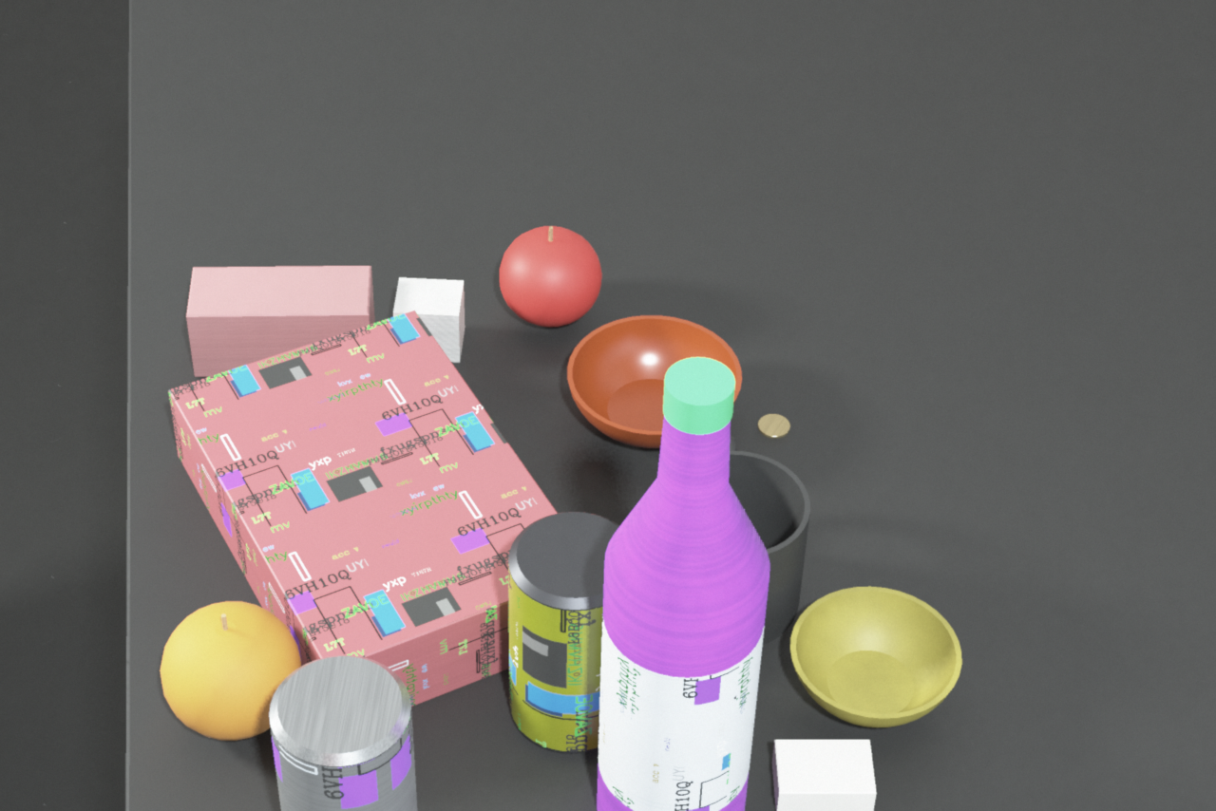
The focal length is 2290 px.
Q1. Would the spot at pixel [876, 806] be farther from the viewpoint than the bowl at [636, 372]? Yes or no?
A1. No.

Q2. Find the real distance, not the image one, between the spot at pixel [876, 806] and the block at [824, 775]. [millimetres] Roughly is fine.
A2. 35

Q3. Please identify which of the spot at pixel [657, 677] and the spot at pixel [257, 494] is nearest the camera.
A3. spot at pixel [657, 677]

Q4. Distance between the spot at pixel [1048, 633] and the bowl at [636, 372] please
[millimetres] Roughly is fine.
A4. 302

Q5. If I'm looking through this camera, how far away is the block at [824, 775] (millimetres)? Roughly is fine.
A5. 1174

Q6. What's the camera depth reading for the spot at pixel [273, 612] (millimetres)? Roughly is fine.
A6. 1250

Q7. Find how much deeper the spot at pixel [1048, 633] is than the spot at pixel [628, 697] in this image. [millimetres] Roughly is fine.
A7. 196

